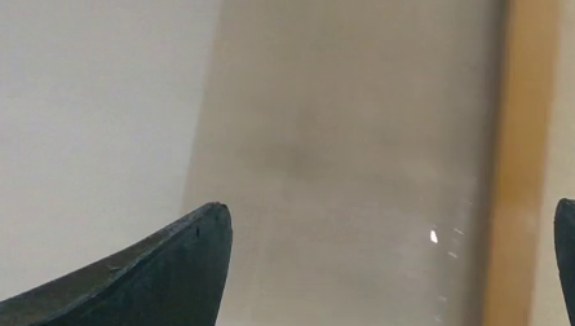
### Is point column 259, row 30 or point column 542, row 170 the nearer one?
Point column 542, row 170

### Is point column 18, row 180 or point column 202, row 287 the nearer one?
Point column 202, row 287

### Is point column 545, row 130 or point column 186, row 295 the nearer one?
Point column 186, row 295

### need distance point column 202, row 287 to point column 259, row 30
A rough figure will do.
15 centimeters

### Compute the norm of the vector from point column 545, row 130 to point column 483, row 79. A rough figure will do.
4 centimeters

### Determine whether point column 483, row 79 is positioned at a distance of less than 14 centimeters from the camera.
No

